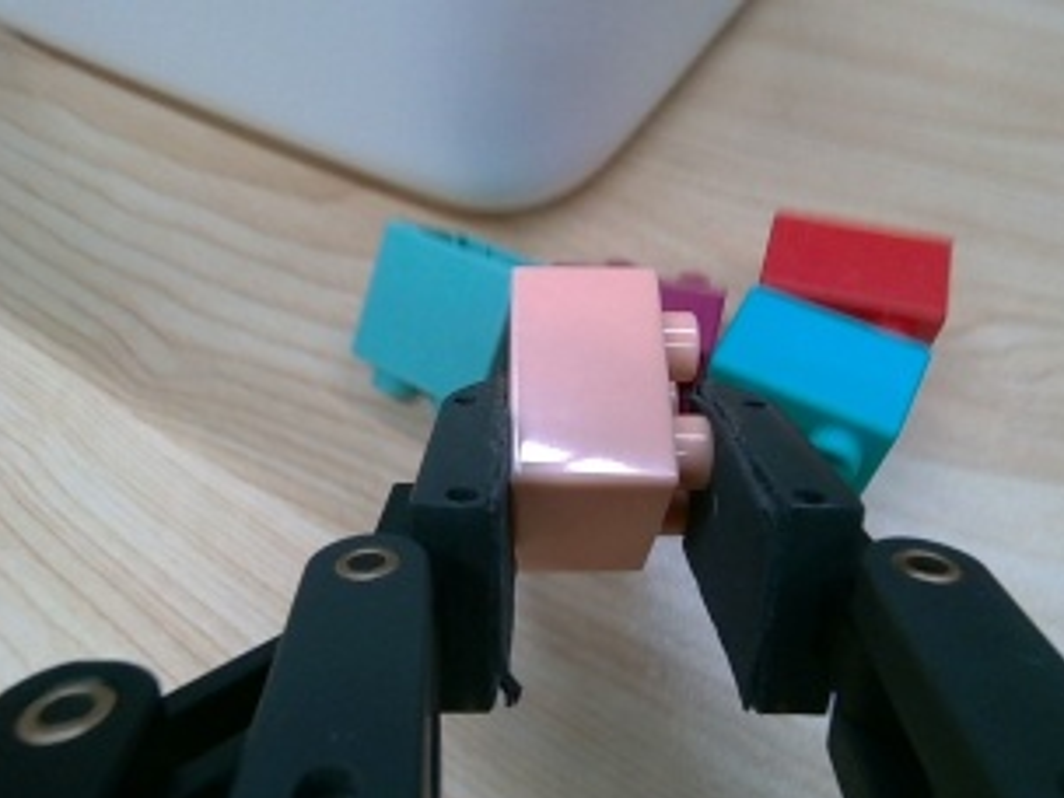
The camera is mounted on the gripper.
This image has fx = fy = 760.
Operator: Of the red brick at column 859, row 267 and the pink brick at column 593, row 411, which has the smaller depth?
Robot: pink brick
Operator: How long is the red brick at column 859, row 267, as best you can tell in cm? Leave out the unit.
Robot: 3.1
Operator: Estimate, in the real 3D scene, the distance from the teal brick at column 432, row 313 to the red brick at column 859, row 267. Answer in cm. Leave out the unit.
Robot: 7.9
